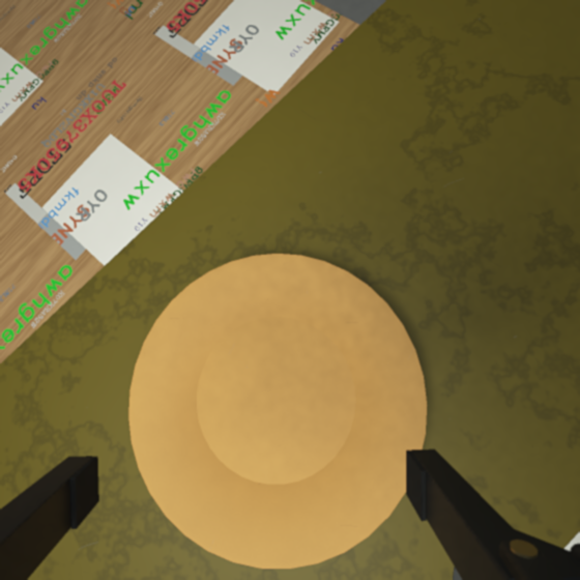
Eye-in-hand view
Which sits further from the lens, the point at (x=34, y=434) or the point at (x=126, y=49)?
a) the point at (x=34, y=434)
b) the point at (x=126, y=49)
Answer:
b
Looking at this photo, what's the depth of the plate at (x=277, y=410)?
a) 0.482 m
b) 0.105 m
c) 0.225 m
Answer:
c
how far away is the point at (x=518, y=422) from the camera in this shot
a) 0.312 m
b) 0.209 m
Answer:
b
Is the point at (x=116, y=99) less than 0.2 m out from the lens?
a) No
b) Yes
Answer:
a
How far from the camera would you say the point at (x=239, y=348) is?
a) 0.237 m
b) 0.141 m
Answer:
a
Between the point at (x=239, y=348) and the plate at (x=277, y=410), how far is it?
a) 0.021 m
b) 0.164 m
c) 0.042 m
d) 0.083 m
Answer:
c
How far is the point at (x=126, y=49) from the point at (x=394, y=299)?
a) 0.282 m
b) 0.771 m
c) 0.466 m
d) 1.275 m
Answer:
a
If I'm looking through this camera, how far away is the point at (x=394, y=299)?
a) 1.093 m
b) 0.391 m
c) 0.653 m
d) 0.234 m
Answer:
d
